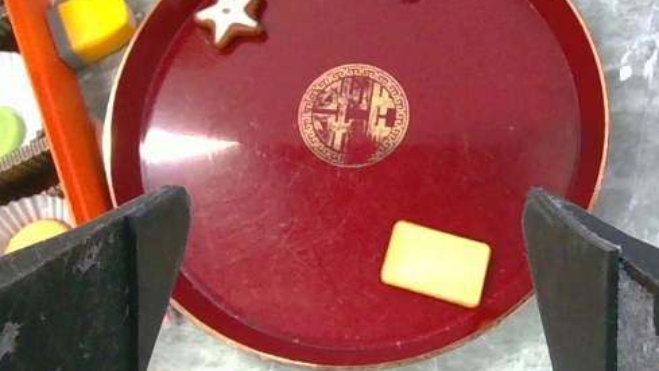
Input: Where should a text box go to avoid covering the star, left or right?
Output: right
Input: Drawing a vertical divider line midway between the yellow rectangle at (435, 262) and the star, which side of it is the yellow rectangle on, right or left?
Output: right
